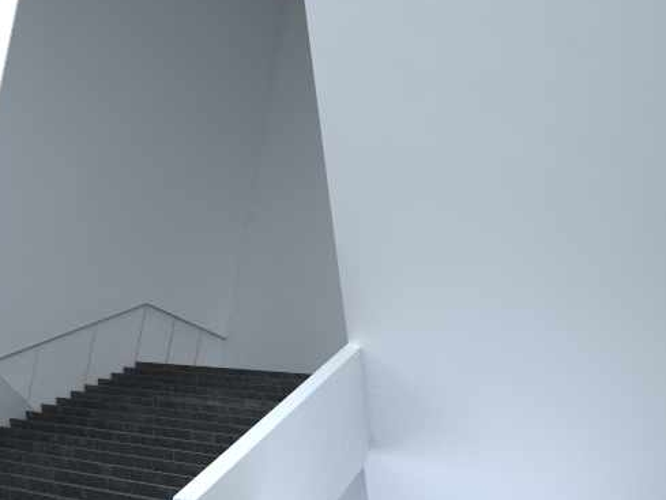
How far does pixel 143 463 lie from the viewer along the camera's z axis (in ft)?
52.4

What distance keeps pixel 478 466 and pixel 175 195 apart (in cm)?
939

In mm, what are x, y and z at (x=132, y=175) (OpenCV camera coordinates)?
(-3600, -1333, 21932)

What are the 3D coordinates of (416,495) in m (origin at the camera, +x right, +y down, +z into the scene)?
(1.27, 3.75, 18.25)

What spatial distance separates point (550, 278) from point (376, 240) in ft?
8.59

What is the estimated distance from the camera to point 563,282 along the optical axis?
1313 centimetres

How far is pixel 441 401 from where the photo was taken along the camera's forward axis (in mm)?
16181

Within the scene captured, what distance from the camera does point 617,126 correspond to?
37.2 feet

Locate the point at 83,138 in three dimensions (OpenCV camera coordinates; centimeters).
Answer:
(-417, -186, 2048)

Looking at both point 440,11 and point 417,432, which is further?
point 417,432

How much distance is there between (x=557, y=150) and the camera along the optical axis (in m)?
12.0

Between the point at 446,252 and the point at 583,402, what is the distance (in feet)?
7.85

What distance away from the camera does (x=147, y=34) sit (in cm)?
2214

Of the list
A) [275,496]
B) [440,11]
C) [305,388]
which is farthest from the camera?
[305,388]

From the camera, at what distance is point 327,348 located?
23.9 metres

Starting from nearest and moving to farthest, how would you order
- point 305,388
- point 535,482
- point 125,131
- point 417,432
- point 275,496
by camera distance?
1. point 275,496
2. point 305,388
3. point 535,482
4. point 417,432
5. point 125,131

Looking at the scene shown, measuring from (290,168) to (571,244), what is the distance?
1366 cm

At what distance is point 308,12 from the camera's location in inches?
528

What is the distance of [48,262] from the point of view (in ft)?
64.8

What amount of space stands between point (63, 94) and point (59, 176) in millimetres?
1317

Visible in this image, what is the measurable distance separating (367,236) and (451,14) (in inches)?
152

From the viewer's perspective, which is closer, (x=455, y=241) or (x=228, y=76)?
(x=455, y=241)
